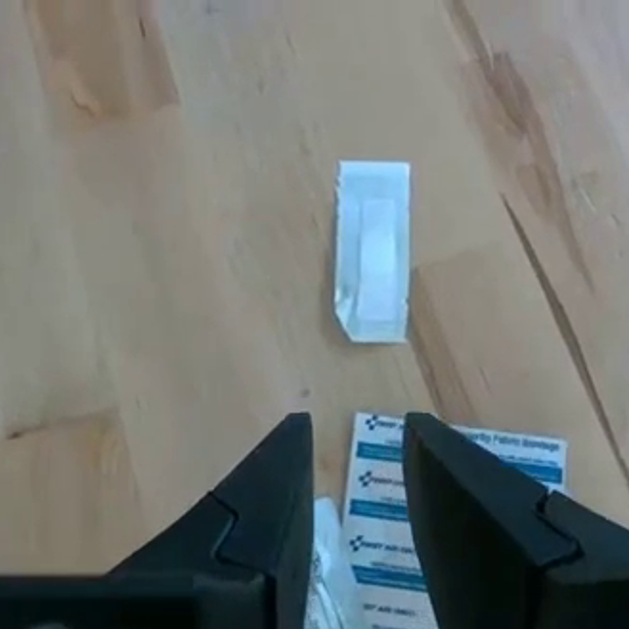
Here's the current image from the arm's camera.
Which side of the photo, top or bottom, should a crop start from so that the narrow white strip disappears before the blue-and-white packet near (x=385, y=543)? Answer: Top
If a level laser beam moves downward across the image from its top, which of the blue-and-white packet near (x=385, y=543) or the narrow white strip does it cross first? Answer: The narrow white strip
